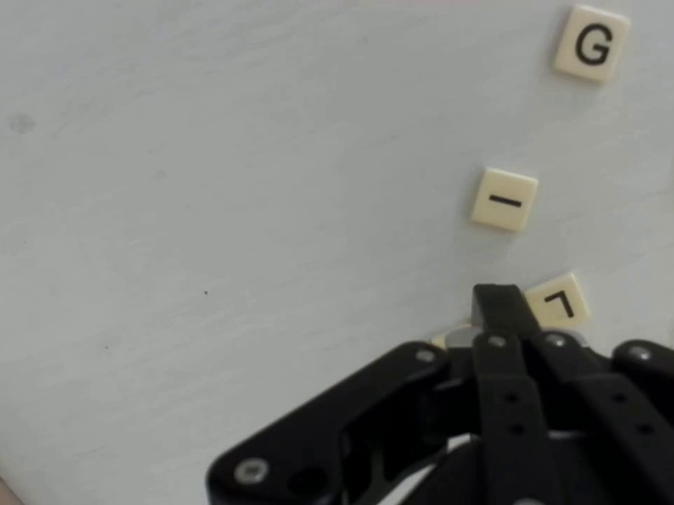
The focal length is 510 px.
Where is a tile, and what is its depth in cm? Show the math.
Location: (595, 34)
Edge pixels: (562, 34), (621, 52)
Size in pixels = √((621 − 562)² + (52 − 34)²) = 62 px
Physical size ≈ 1.9 cm
Depth = focal length × physical size ÷ size in pixels = 510 × 1.9 ÷ 62 = 15.6 cm
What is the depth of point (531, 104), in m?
0.164
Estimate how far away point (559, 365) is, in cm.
11.7
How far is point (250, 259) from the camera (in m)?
0.181
